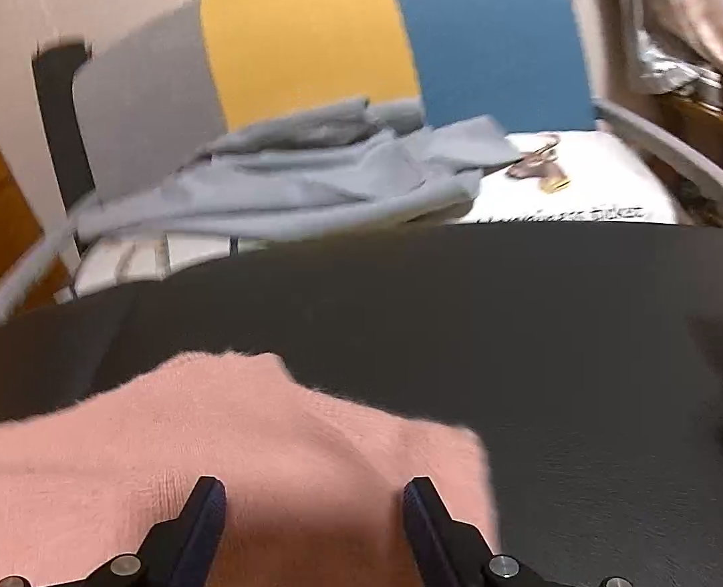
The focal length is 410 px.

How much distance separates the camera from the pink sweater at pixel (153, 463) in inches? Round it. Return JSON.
{"estimate_in": 6}
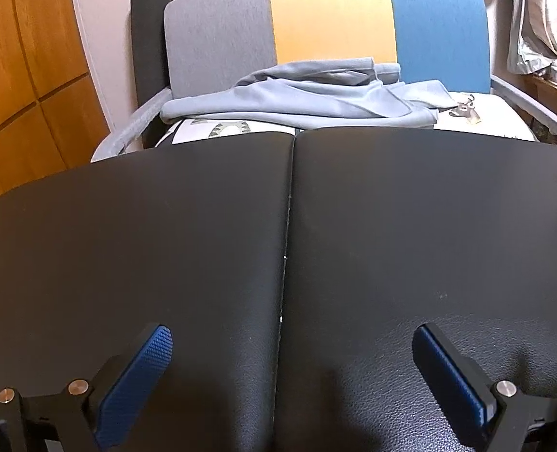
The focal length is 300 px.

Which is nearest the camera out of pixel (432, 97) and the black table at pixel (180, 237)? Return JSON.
{"estimate": "black table at pixel (180, 237)"}
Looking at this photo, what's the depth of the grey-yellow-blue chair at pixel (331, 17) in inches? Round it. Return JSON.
{"estimate_in": 28}
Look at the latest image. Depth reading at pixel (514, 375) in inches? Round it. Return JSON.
{"estimate_in": 6}
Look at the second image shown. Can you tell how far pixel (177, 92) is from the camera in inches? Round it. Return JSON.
{"estimate_in": 35}
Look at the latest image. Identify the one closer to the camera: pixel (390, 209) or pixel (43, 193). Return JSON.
{"estimate": "pixel (390, 209)"}
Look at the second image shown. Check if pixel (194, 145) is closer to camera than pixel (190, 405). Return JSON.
{"estimate": false}
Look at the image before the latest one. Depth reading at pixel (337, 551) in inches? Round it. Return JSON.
{"estimate_in": 4}
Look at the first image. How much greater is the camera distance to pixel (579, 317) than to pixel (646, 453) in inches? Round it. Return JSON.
{"estimate_in": 3}
